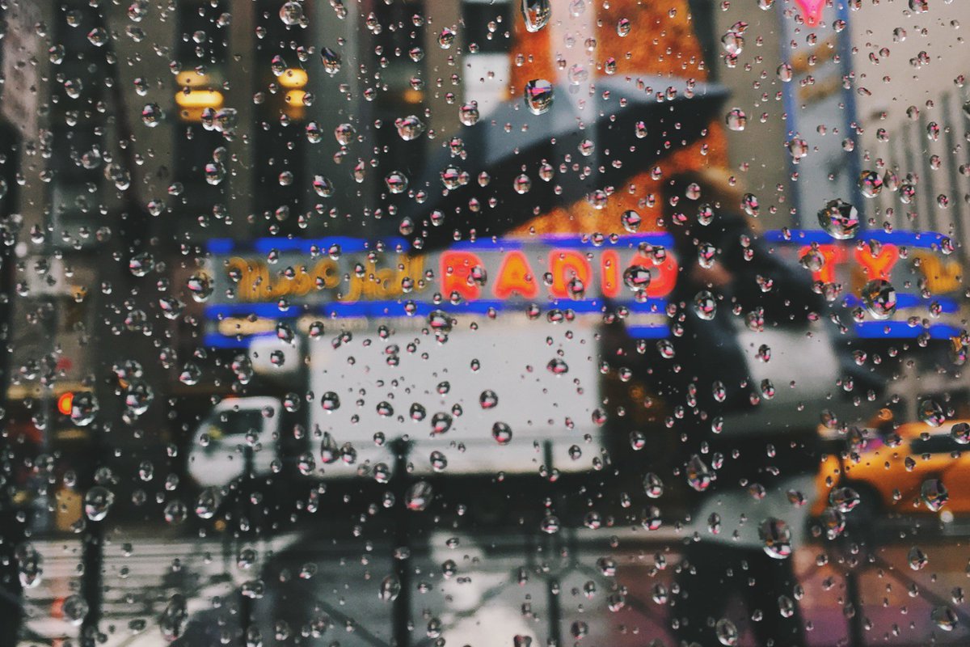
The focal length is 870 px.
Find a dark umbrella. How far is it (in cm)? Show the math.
Position in the image: (554, 152)
Edges: (394, 219), (719, 86)
Apparent size = sqrt((719 - 394)^2 + (219 - 86)^2) = 351 px
True size: about 100.0 cm
Distance = focal length * true size / apparent size = 870 * 100.0 / 351 = 247.9 cm
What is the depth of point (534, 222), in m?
2.55
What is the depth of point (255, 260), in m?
2.46
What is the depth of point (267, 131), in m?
2.45
